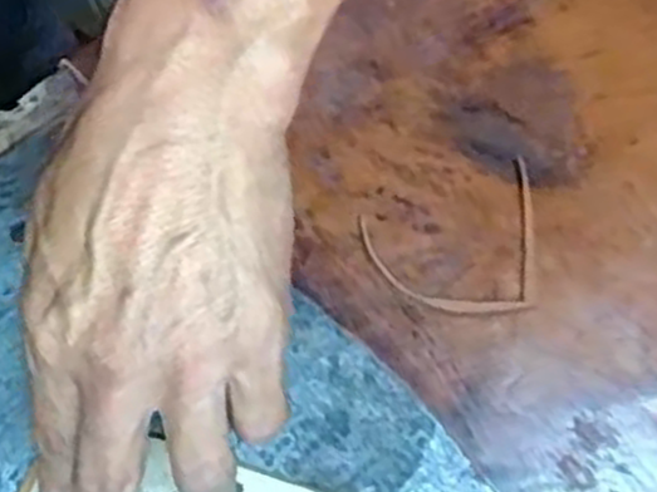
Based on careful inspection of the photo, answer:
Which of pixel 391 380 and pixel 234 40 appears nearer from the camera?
pixel 234 40

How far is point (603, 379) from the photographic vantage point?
1.189ft

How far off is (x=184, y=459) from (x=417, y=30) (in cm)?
20.3

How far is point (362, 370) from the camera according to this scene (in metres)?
0.354

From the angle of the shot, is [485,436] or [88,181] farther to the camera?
[485,436]

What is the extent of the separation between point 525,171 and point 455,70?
0.048 m

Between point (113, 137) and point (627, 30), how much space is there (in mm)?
234

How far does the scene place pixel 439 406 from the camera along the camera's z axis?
0.352 meters

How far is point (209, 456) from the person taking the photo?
279 mm

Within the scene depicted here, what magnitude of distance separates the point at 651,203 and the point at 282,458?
0.556 feet

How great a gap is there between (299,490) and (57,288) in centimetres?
11.7

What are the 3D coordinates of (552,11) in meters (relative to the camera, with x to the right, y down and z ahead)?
(0.089, -0.094, 0.408)

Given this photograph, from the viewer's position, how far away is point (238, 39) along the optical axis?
0.255 metres

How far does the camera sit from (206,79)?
258mm

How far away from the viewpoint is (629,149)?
0.392 m

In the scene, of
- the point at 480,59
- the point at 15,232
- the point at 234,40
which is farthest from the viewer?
the point at 480,59

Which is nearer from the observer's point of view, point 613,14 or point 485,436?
point 485,436

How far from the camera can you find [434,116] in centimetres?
38.6

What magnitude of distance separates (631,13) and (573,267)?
0.371ft

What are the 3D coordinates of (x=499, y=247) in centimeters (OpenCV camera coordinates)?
(6.2, 0.1, 37.3)

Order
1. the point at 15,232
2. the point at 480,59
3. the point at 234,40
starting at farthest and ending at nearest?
the point at 480,59, the point at 15,232, the point at 234,40

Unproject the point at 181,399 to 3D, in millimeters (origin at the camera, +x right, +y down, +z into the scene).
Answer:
(-41, 43, 272)

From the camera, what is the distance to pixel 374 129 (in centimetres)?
38.3
